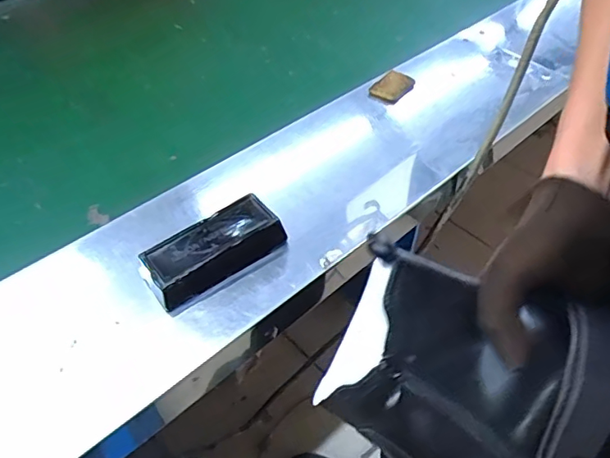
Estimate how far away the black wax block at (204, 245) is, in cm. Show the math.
Edges: (148, 285), (274, 214)
True size ≈ 16.3 cm
Apparent size = sqrt((274 - 148)^2 + (285 - 214)^2) = 145 px
Focal length ≈ 520 px
Distance from the camera = focal length * true size / apparent size = 520 * 16.3 / 145 = 58.5 cm
